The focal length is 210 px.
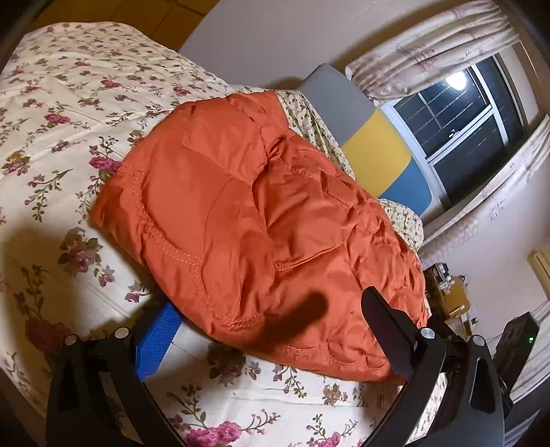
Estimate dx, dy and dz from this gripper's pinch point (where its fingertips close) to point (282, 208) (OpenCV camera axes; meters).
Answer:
(0.005, -0.049, 0.006)

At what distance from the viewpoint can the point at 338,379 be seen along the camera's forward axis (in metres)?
0.15

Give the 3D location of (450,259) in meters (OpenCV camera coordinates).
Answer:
(1.862, 0.313, 1.654)

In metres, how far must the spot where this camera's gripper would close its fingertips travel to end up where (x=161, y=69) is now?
0.41

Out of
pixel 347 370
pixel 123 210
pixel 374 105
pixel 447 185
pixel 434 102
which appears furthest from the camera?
pixel 447 185

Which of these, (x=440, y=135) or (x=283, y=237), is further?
(x=440, y=135)

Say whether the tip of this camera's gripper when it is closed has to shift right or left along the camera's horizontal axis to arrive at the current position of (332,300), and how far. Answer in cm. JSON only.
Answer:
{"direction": "right", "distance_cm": 3.4}

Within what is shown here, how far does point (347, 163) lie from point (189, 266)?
41.94 inches

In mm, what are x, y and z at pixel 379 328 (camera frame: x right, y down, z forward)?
(49, 46, 82)

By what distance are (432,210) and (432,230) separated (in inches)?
7.58

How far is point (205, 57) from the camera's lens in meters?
1.10

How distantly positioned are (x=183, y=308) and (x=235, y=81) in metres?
1.57

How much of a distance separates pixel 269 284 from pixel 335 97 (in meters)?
1.13

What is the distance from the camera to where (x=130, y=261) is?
0.328ft

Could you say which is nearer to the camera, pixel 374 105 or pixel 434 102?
pixel 374 105

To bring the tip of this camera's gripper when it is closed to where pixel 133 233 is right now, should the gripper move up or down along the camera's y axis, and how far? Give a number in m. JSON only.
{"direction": "up", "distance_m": 0.033}

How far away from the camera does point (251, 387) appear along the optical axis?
0.326ft

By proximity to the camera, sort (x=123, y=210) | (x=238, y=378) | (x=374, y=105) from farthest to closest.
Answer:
(x=374, y=105) → (x=238, y=378) → (x=123, y=210)

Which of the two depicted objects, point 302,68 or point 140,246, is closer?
point 140,246

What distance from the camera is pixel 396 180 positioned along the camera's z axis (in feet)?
3.64

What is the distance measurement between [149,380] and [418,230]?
4.975ft

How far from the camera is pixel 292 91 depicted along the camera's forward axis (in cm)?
91.3

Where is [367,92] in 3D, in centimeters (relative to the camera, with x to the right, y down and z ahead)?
(55.6, -82.1, 98.2)

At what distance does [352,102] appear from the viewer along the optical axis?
3.050 feet

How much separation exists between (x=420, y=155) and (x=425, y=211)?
0.48 meters

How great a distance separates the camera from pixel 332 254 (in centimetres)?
13.5

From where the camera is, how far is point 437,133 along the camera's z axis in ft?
4.09
